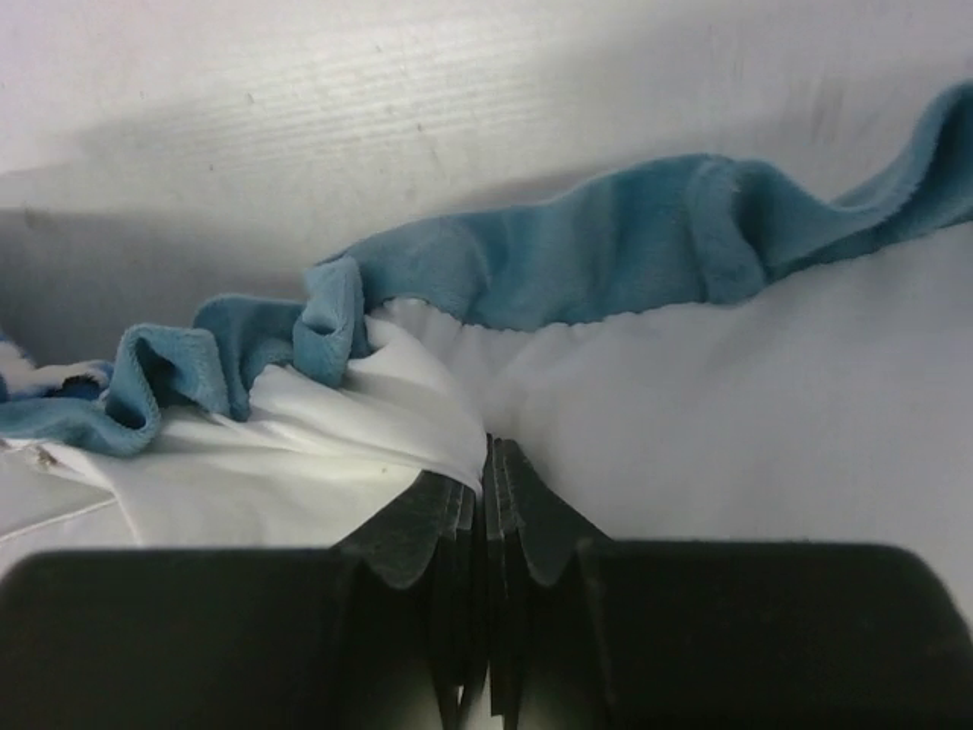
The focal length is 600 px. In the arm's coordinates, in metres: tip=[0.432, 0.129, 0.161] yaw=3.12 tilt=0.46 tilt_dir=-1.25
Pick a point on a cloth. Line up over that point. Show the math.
Cloth: pixel (697, 227)
Going straight down, the gripper lands at: (493, 372)
Offset right in the image ≈ 0.058 m
Offset up in the image ≈ 0.040 m
Image right, in the arm's axes = (cos(yaw), sin(yaw)) = (cos(3.12), sin(3.12)) = (-1.000, 0.022)
Image up, in the arm's axes = (-sin(yaw), cos(yaw)) = (-0.022, -1.000)
Move = offset right * image right + offset up * image up = 0.058 * (-1.000, 0.022) + 0.040 * (-0.022, -1.000) = (-0.059, -0.039) m
Target = tip + move = (0.432, 0.129) + (-0.059, -0.039) = (0.373, 0.090) m
Distance to move = sqrt((-0.059)^2 + (-0.039)^2) = 0.071 m
Lined up before moving (within 0.02 m)? 0.071 >= 0.02, so no
